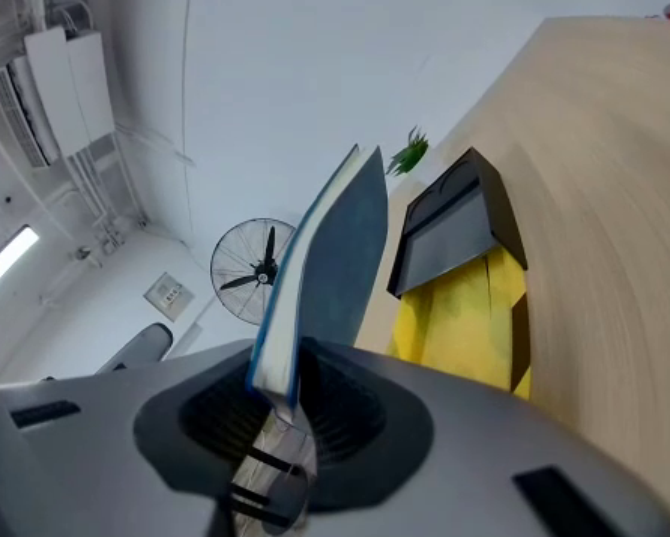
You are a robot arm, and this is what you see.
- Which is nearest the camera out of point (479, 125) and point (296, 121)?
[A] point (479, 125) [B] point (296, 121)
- [A] point (479, 125)
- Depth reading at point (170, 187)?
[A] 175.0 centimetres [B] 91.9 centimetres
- [A] 175.0 centimetres
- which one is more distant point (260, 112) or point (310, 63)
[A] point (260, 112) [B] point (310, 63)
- [A] point (260, 112)
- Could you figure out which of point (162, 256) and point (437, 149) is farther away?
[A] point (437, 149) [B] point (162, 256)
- [B] point (162, 256)
